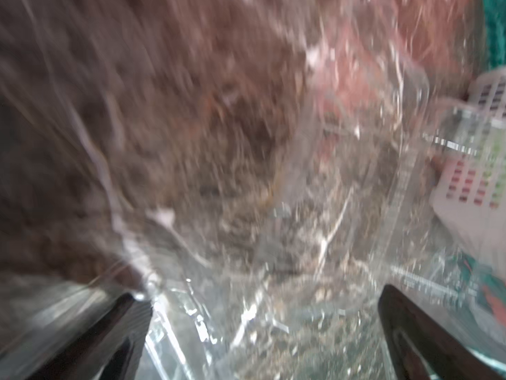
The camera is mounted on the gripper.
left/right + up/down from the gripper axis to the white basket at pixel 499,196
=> 255 millimetres right, then 54 millimetres down
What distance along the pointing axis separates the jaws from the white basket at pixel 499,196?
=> ~147 millimetres
